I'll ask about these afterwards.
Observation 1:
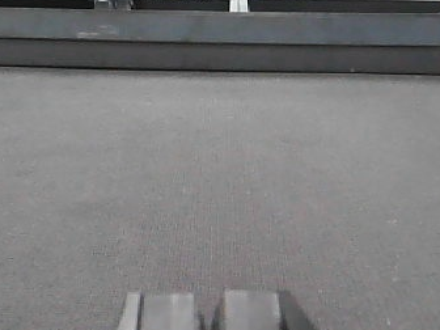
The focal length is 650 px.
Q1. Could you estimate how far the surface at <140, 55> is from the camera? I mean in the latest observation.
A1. The depth is 101.3 centimetres.

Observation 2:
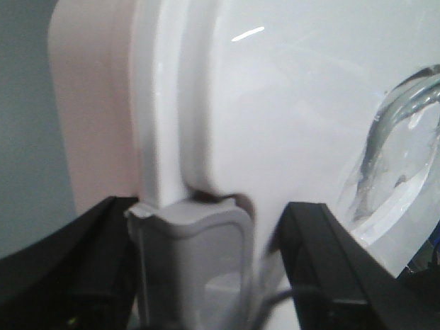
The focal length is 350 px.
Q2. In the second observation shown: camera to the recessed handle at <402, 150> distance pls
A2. The recessed handle at <402, 150> sits about 19.0 centimetres away.

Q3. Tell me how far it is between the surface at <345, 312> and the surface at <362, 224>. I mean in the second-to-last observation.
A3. I'd say 12.5 centimetres.

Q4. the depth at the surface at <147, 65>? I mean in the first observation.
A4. The depth is 102.0 centimetres.

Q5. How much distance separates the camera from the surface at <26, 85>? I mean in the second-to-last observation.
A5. It's about 94.3 centimetres away.

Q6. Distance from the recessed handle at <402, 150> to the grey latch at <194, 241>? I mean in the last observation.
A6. I get 14.8 centimetres.

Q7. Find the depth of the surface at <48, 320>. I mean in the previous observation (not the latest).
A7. Approximately 37.1 centimetres.

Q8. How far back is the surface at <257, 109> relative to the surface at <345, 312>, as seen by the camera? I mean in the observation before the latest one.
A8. Roughly 42.4 centimetres farther from the camera.

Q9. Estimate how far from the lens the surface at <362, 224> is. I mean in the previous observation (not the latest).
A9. It's roughly 49.7 centimetres from the lens.

